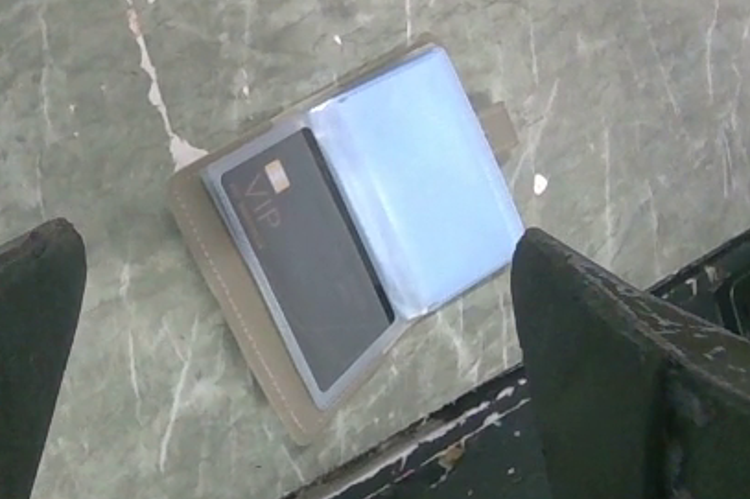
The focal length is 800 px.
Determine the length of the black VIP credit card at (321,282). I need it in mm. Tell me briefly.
Probably 83 mm.
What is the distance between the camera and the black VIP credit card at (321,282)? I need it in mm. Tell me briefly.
Maybe 288 mm.
